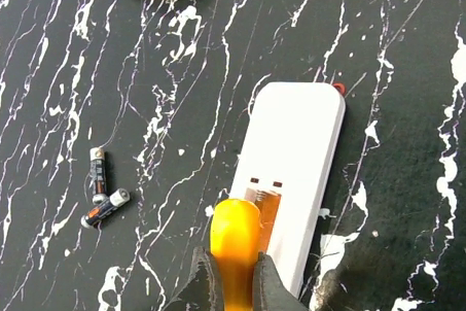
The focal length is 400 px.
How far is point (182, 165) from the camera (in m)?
0.260
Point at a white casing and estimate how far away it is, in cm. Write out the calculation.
Pixel: (297, 116)
Opposite edges: (236, 171), (323, 193)
Size in the image = √((323 − 236)² + (193 − 171)²) = 90 px
Real size ≈ 4.7 cm
Depth = focal length × real size ÷ size in the image = 400 × 4.7 ÷ 90 = 20.9 cm
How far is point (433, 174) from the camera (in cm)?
18.0
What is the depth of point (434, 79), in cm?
18.7
